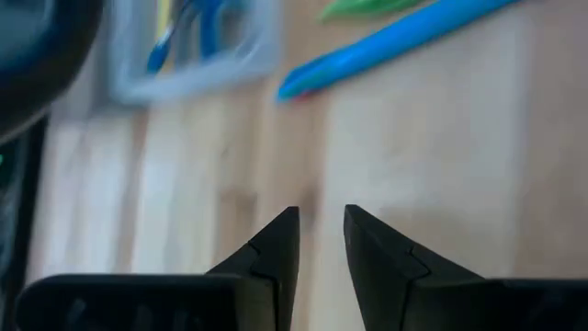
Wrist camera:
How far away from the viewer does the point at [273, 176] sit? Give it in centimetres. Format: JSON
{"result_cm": 18.5}
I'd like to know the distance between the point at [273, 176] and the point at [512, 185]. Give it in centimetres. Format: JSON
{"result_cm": 12.1}
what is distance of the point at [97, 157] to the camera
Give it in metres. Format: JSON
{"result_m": 0.306}
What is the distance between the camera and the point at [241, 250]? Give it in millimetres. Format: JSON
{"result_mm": 71}
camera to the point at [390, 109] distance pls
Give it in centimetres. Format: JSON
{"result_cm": 15.0}
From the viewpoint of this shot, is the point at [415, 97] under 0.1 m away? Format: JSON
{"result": false}
